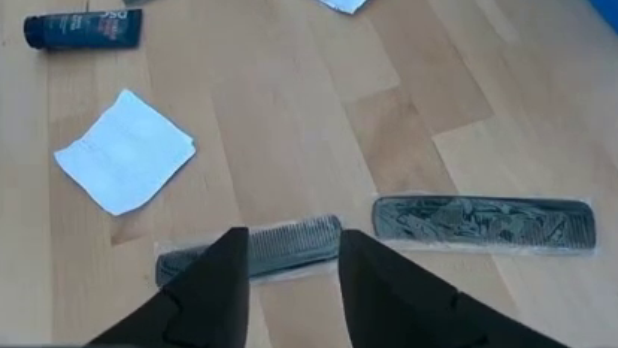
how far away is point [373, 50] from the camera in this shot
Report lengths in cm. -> 38.3 centimeters
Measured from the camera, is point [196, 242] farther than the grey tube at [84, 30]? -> No
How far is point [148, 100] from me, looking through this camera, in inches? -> 15.2 inches
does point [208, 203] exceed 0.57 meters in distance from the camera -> No
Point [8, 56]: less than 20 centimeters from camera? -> No
